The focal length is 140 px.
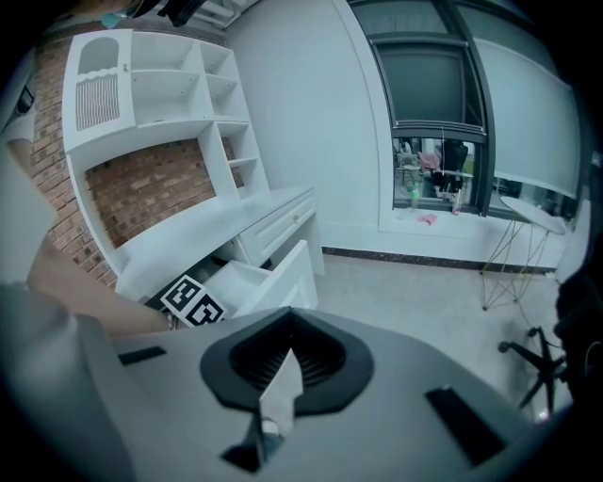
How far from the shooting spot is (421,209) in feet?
3.145

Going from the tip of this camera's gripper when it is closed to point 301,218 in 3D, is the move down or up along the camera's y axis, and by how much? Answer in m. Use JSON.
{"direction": "up", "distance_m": 0.164}

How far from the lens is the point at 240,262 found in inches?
18.85

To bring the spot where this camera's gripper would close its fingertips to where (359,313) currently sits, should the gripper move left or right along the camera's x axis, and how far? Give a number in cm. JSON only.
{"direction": "right", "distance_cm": 42.8}

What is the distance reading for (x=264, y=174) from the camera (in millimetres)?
944

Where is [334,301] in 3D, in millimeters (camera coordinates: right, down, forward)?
(282, 441, 950)

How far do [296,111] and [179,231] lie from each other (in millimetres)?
1082

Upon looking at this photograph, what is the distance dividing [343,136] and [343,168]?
0.220 metres

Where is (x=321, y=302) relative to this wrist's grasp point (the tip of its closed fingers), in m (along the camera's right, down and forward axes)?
(0.197, 0.401, 0.866)

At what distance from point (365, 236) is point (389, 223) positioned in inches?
8.80

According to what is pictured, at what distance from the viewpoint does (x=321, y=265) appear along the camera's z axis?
3.684 ft

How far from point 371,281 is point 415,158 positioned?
42.57 inches

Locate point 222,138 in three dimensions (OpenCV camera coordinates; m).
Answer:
(-0.557, -0.780, 0.884)

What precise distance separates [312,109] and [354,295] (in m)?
1.353

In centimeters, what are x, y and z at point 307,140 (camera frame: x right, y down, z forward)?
(8.8, -72.7, 91.0)

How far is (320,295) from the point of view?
1026 millimetres

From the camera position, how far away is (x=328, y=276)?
45.69 inches

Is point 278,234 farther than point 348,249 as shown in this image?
No

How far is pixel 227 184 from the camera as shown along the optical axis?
0.767 metres

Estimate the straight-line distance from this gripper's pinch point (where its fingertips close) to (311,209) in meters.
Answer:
0.757

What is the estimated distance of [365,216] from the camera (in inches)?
40.36

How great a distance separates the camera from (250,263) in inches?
18.35

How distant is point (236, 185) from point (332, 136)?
80.4 centimetres

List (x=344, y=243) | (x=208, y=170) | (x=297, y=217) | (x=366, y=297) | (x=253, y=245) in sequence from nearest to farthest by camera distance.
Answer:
(x=253, y=245), (x=297, y=217), (x=208, y=170), (x=366, y=297), (x=344, y=243)

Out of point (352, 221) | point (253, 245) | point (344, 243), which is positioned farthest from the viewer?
point (344, 243)

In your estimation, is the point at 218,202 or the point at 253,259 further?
the point at 218,202

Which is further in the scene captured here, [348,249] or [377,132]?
[348,249]
